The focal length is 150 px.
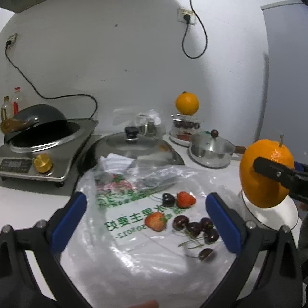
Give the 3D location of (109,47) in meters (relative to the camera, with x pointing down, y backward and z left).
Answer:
(-0.478, -0.495, 0.189)

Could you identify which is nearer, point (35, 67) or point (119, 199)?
point (119, 199)

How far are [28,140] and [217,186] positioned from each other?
0.508 m

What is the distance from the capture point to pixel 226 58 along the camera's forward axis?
1.879ft

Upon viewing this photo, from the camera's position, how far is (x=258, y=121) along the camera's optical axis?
2.486ft

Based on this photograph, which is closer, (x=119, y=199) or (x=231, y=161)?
(x=119, y=199)

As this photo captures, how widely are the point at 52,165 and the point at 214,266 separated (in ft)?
1.157

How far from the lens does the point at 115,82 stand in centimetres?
57.6

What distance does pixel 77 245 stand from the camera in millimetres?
159

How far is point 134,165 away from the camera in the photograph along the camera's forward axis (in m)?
0.296

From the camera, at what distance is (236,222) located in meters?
0.070

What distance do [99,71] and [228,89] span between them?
0.650 meters

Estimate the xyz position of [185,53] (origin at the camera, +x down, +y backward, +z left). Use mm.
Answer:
(-432, -505, -142)

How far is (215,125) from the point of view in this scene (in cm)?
73.2

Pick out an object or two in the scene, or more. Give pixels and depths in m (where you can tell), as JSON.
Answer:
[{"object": "clear printed plastic bag", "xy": [122, 237]}, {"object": "small lidded steel pot", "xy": [211, 149], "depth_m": 0.431}, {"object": "white plate", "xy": [272, 217]}, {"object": "large pan lid", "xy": [132, 145], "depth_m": 0.390}, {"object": "wok", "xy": [44, 115], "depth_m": 0.382}]

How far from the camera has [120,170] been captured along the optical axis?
0.283 meters

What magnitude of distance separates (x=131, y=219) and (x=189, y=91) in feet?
2.021

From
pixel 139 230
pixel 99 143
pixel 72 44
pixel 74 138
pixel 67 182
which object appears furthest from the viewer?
pixel 72 44
